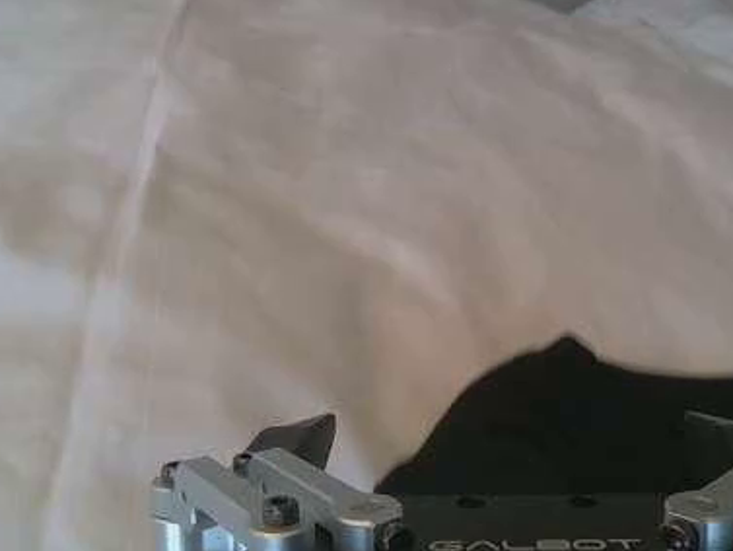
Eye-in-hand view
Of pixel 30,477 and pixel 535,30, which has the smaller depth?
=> Weighing pixel 30,477 against pixel 535,30 for camera distance, the nearer is pixel 30,477.
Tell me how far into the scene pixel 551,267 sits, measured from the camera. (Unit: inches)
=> The distance from the camera to pixel 551,267 is 15 inches.
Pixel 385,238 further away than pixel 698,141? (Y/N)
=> N
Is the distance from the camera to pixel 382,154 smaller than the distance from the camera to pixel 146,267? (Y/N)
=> N
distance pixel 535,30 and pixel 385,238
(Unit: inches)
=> Between pixel 535,30 and pixel 385,238, the distance is 26 inches.
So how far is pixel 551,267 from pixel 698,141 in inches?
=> Taking depth into account, pixel 551,267 and pixel 698,141 are 12 inches apart.
